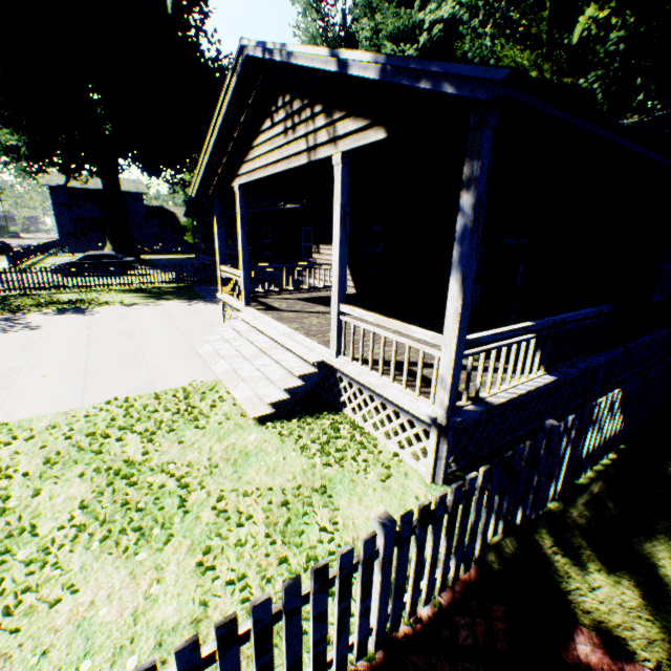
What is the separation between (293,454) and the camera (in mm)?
5117

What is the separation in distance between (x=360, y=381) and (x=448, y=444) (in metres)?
1.66

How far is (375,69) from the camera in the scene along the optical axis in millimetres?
3701

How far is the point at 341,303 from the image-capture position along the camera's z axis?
19.6ft

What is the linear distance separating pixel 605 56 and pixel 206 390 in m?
17.5

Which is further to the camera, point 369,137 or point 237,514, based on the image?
point 369,137

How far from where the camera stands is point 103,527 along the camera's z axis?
3756 millimetres

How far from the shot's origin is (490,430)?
5195mm

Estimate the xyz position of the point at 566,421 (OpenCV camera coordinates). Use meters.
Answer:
(2.65, 0.99, 3.84)

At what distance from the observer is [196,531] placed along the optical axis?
3811mm

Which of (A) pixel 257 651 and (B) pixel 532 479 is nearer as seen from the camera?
(A) pixel 257 651

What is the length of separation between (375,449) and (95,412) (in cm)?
515

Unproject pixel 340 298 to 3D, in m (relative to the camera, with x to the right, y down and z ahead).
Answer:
(0.08, -0.66, 5.94)

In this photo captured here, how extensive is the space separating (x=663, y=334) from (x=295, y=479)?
33.2 ft

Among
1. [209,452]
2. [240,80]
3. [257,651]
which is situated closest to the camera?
[257,651]

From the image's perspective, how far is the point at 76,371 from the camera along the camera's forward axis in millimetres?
7910

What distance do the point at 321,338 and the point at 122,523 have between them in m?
4.83

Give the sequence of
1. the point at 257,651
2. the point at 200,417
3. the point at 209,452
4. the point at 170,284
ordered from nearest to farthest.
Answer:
the point at 257,651 → the point at 209,452 → the point at 200,417 → the point at 170,284

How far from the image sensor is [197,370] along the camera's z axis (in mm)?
8156

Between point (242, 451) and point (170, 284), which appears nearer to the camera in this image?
point (242, 451)

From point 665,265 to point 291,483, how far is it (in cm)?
938

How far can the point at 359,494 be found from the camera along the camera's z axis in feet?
14.5

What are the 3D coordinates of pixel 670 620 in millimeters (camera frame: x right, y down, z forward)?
(2512, 2134, 2516)
